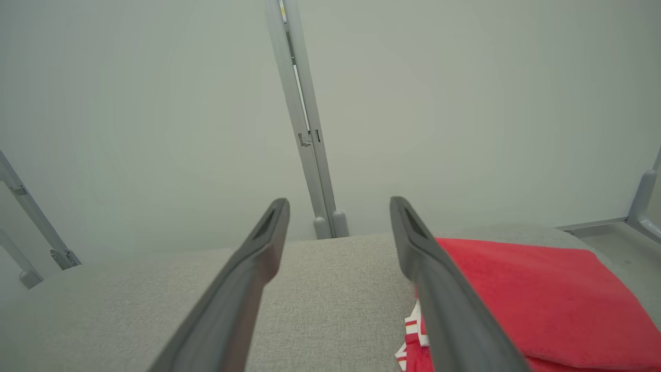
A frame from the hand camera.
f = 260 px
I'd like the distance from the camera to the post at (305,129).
The post at (305,129) sits about 26.1 in away.
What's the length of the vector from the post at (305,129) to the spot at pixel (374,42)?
The distance is about 10.3 in.
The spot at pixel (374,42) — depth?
Looks like 22.8 in.
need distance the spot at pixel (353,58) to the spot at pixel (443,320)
~24.6 in
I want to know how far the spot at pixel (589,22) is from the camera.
It's roughly 21.3 in from the lens.
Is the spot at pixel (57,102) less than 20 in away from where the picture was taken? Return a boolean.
False
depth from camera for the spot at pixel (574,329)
Close to 7.5 in.
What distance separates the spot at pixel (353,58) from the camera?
Depth: 23.4 in.
